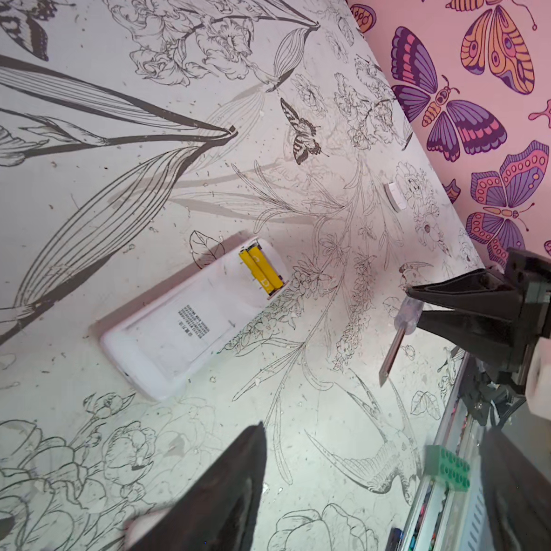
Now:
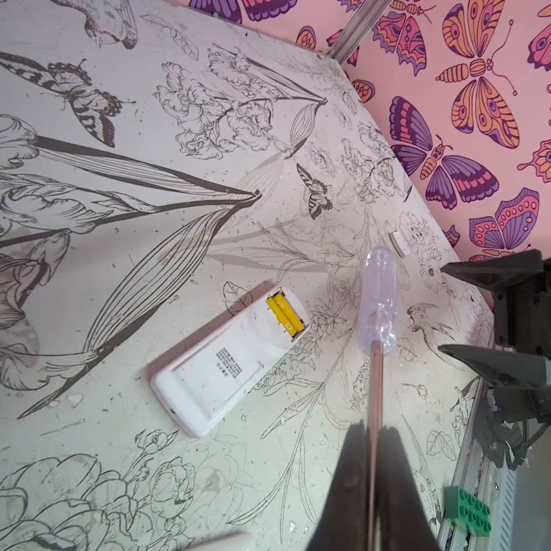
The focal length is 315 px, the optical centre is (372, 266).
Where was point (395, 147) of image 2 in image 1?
[396, 88]
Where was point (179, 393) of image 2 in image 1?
[133, 355]
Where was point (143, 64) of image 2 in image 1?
out of view
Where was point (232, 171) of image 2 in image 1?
[201, 102]
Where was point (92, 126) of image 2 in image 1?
[16, 31]
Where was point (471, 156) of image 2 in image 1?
[479, 102]
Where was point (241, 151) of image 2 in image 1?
[214, 79]
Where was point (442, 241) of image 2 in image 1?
[441, 196]
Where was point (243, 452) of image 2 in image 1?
[212, 416]
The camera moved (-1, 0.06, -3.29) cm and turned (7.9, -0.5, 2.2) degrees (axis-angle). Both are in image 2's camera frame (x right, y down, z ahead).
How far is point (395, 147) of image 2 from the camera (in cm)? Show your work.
Match in image 1: (396, 88)
Lens distortion: small, but non-square pixels can throw off triangulation
Depth by eye ≈ 82.9 cm
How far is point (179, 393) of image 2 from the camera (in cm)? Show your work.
Match in image 1: (133, 355)
Lens distortion: small, but non-square pixels can throw off triangulation
Depth by eye ≈ 22.6 cm
